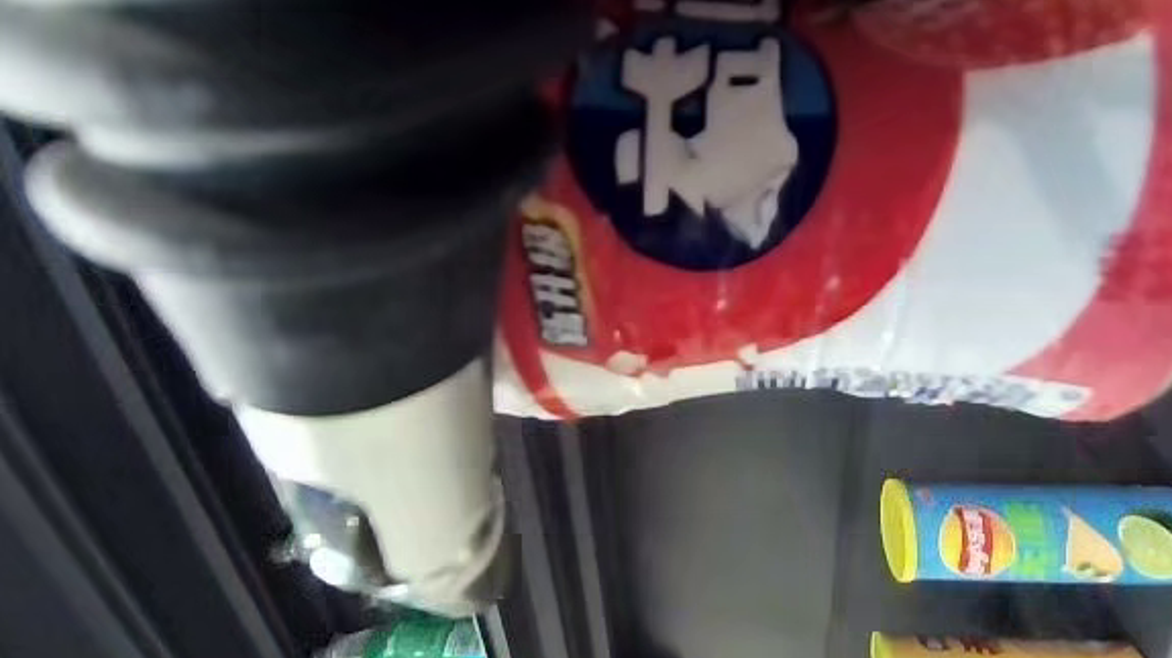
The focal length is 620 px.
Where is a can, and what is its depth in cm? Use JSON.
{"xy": [1011, 534], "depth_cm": 40.5}
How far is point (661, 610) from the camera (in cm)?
73.5
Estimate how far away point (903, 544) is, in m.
0.424
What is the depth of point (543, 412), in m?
0.088
